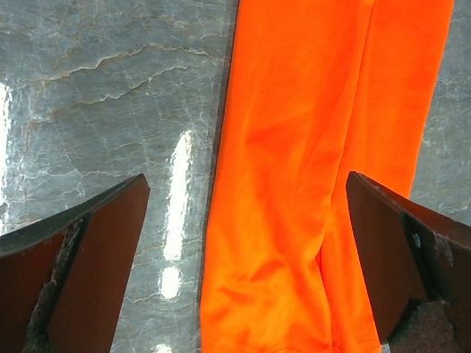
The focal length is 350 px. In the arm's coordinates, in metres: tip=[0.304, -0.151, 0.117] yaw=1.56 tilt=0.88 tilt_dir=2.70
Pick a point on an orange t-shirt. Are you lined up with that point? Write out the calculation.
Orange t-shirt: at (316, 102)
Going straight down, the gripper lands at: (178, 151)
Error right in the picture ~ 0.105 m
Error up in the picture ~ 0.033 m
Picture right, in the arm's axes = (cos(yaw), sin(yaw)) = (cos(1.56), sin(1.56)) = (0.011, 1.000)
Picture up, in the arm's axes = (-sin(yaw), cos(yaw)) = (-1.000, 0.011)
Move = error right * picture right + error up * picture up = 0.105 * (0.011, 1.000) + 0.033 * (-1.000, 0.011) = (-0.032, 0.105) m
Goal = tip + move = (0.304, -0.151) + (-0.032, 0.105) = (0.272, -0.046) m
Length of the move = sqrt((-0.032)**2 + 0.105**2) = 0.110 m
Lined up (within 0.02 m)? 0.110 >= 0.02, so no
